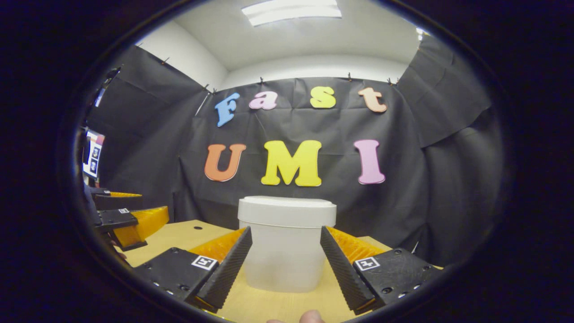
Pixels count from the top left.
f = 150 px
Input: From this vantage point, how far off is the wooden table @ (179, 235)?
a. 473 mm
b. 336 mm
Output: a
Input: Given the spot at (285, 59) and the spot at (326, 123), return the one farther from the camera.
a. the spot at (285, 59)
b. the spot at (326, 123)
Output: a
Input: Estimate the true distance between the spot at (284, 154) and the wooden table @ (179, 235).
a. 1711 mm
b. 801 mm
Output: b
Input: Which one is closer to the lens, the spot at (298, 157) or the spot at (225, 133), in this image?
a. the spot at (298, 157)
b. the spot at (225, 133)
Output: a
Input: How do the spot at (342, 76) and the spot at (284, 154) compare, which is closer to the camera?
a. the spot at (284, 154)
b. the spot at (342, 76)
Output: a
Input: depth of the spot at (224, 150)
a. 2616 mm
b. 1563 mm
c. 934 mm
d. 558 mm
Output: c
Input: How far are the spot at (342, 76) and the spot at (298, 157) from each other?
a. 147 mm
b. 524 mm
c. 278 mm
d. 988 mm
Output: d
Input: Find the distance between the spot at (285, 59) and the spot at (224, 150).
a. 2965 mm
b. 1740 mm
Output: b
